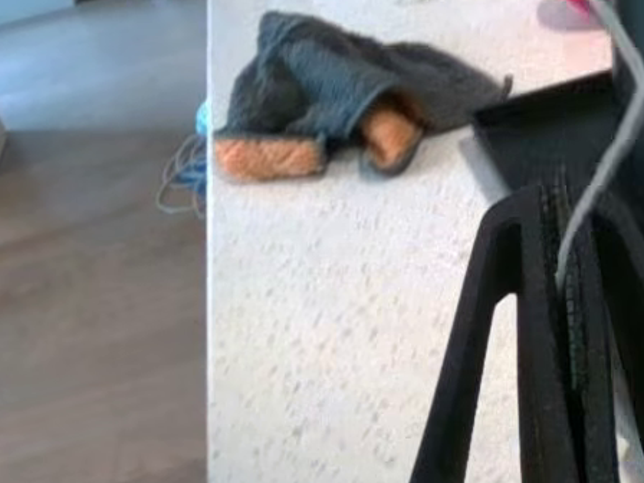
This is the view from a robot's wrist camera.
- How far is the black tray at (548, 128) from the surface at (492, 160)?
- 0.06 m
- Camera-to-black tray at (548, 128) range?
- 0.52 m
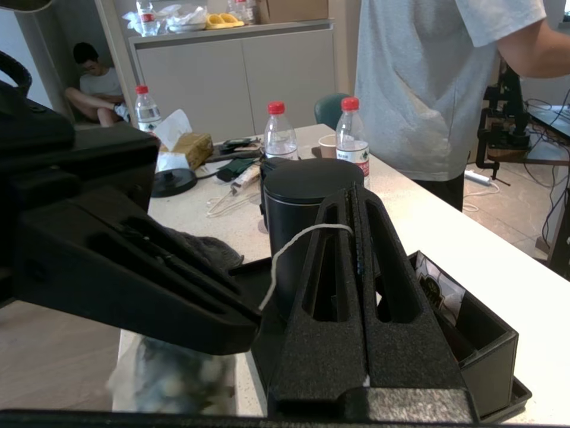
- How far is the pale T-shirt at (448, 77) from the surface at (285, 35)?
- 1.45 m
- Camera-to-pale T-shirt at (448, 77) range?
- 0.81 m
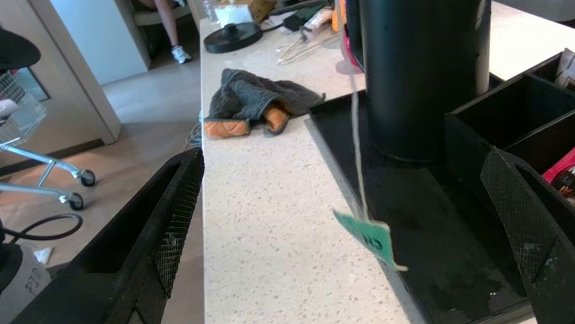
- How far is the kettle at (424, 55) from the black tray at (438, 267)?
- 0.18 m
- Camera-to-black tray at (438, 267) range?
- 0.29 m
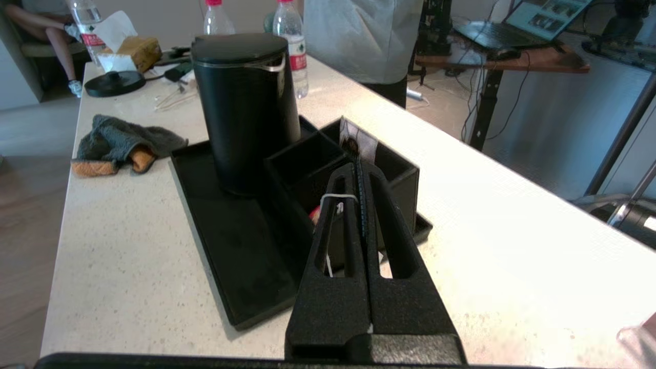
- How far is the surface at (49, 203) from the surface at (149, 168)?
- 1.86 m
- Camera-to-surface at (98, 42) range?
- 0.92 m
